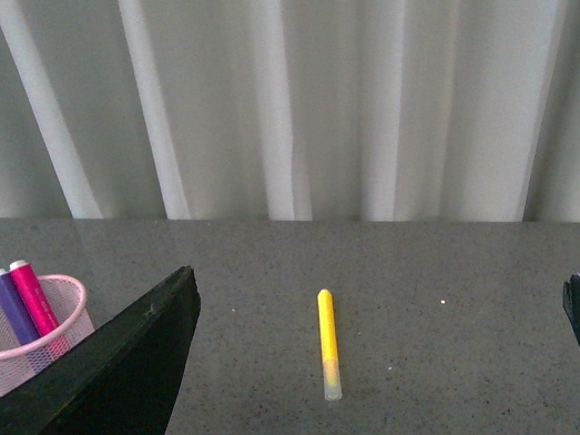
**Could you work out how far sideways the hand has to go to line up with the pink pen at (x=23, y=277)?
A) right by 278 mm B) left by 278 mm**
B

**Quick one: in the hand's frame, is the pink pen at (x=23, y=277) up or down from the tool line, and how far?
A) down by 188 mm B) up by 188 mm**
A

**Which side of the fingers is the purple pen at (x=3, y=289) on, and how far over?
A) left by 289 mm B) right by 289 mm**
A

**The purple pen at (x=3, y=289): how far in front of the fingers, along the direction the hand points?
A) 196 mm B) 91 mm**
A

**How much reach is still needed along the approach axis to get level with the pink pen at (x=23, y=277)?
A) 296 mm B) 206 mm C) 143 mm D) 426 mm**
B

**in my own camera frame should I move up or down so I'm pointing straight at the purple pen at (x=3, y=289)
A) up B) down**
B

